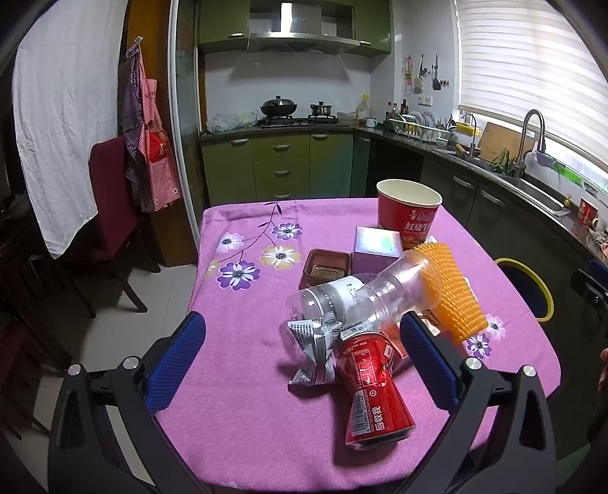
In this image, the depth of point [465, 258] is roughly 40.2 cm.
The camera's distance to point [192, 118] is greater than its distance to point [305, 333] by 117.9 cm.
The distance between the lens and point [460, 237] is 46.6 cm.
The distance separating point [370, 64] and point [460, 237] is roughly 246.8 cm.
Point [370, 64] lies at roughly 187.8 cm from the camera.
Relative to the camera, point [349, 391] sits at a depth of 18.8 cm.
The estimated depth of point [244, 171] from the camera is 178.3 cm.
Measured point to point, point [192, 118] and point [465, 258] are 181.5 cm apart.
